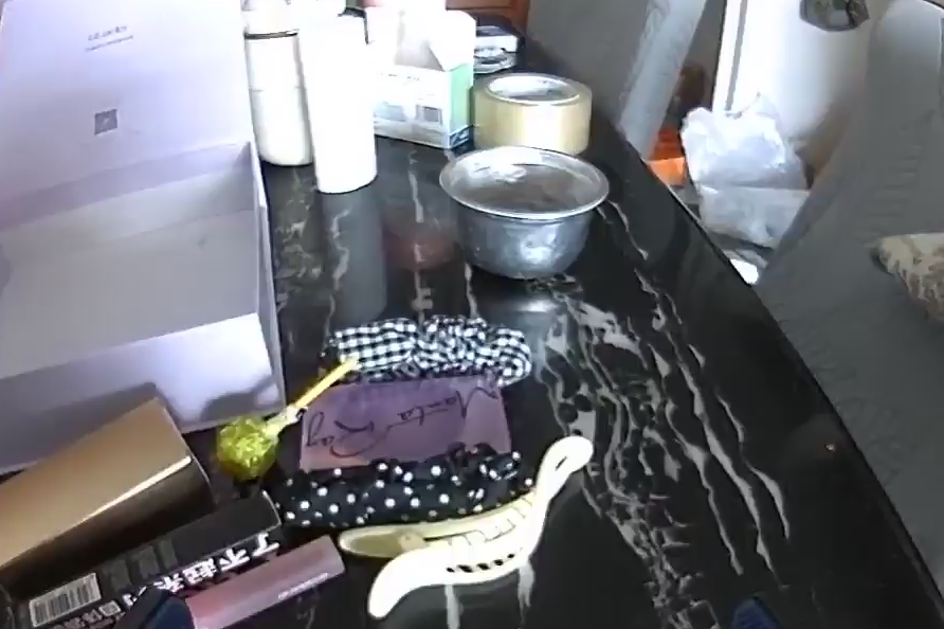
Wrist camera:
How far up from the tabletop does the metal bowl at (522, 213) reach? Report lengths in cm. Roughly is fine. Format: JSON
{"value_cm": 6}
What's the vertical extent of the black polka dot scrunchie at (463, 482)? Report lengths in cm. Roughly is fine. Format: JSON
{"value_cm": 3}
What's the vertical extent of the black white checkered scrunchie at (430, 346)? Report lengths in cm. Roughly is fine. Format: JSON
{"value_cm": 4}
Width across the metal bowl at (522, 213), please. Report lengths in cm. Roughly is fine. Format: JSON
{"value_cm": 8}
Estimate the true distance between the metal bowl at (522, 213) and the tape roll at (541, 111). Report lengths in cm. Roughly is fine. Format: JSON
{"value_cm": 21}
